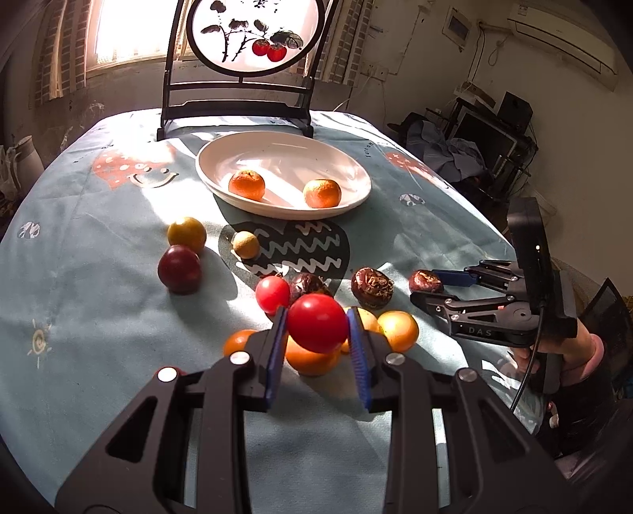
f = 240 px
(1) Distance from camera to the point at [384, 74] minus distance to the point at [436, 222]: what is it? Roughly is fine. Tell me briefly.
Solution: It's 75cm deeper.
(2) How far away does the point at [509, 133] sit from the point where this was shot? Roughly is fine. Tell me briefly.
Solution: The depth is 97cm.
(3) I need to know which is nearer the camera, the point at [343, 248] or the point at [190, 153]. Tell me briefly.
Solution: That's the point at [343, 248].
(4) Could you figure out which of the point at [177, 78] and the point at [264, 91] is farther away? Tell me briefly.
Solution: The point at [264, 91] lies farther out.
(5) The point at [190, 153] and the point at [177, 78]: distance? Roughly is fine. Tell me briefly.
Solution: Somewhere around 82cm.
